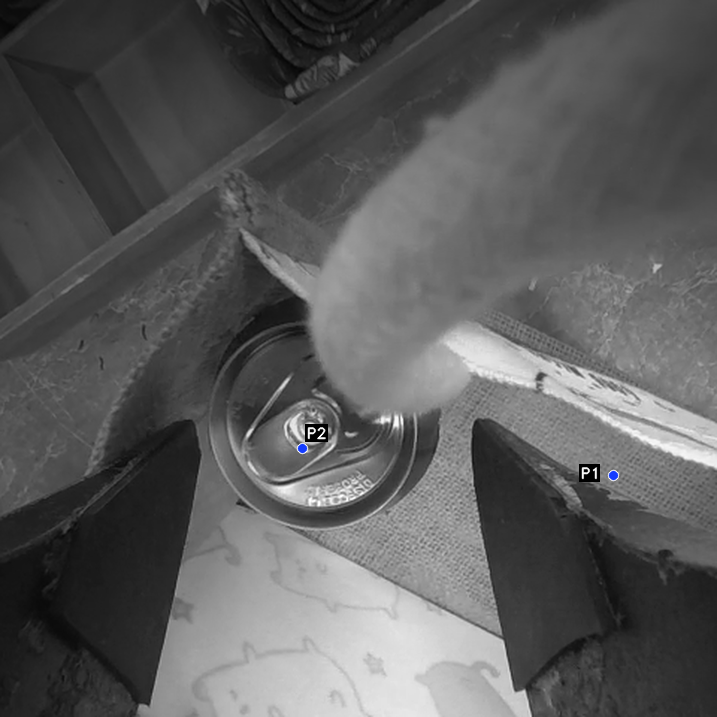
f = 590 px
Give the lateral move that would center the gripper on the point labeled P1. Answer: Right by 11.7 cm.
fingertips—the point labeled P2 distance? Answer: 0.8 cm.
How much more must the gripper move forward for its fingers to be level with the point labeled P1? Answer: 3.6 cm.
